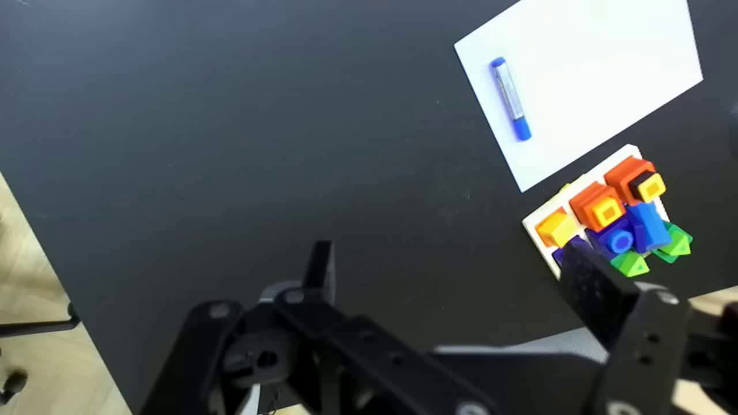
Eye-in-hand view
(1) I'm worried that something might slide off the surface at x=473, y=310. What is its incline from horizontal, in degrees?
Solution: about 0°
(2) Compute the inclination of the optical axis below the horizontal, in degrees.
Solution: about 67°
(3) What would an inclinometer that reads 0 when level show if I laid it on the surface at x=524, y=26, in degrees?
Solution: about 1°
